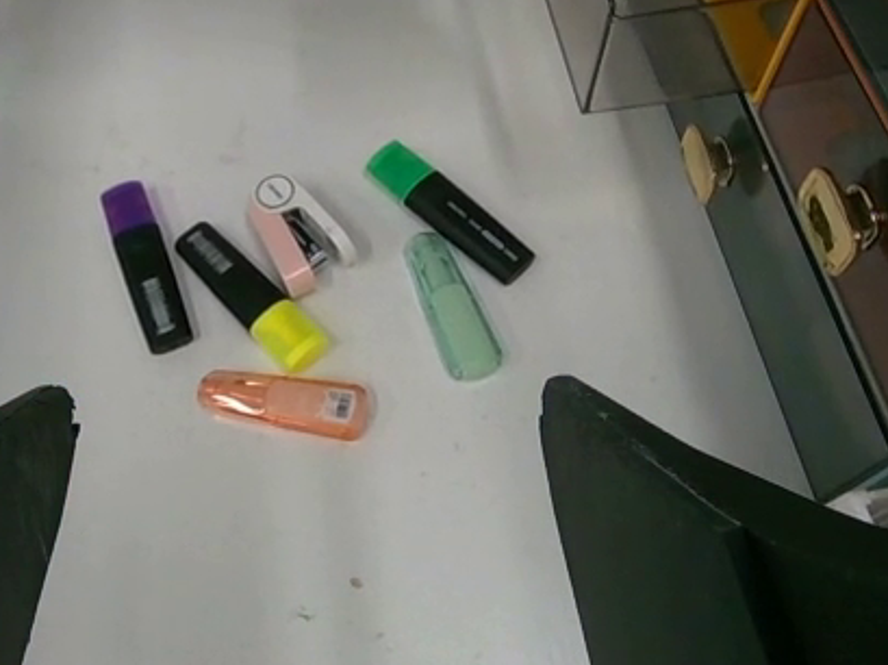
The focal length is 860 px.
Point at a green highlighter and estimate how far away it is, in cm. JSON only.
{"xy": [470, 350], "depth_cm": 41.6}
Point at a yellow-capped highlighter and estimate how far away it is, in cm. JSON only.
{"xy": [285, 333], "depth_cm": 43.0}
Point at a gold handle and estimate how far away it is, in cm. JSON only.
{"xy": [841, 220], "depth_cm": 30.4}
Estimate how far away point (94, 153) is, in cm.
51.8
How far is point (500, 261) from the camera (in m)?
0.439
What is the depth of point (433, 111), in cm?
50.4
